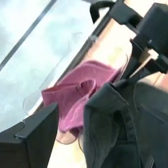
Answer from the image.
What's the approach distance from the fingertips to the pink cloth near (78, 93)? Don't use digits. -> Two hundred seventy-nine millimetres.
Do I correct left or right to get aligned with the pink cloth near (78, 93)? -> Left.
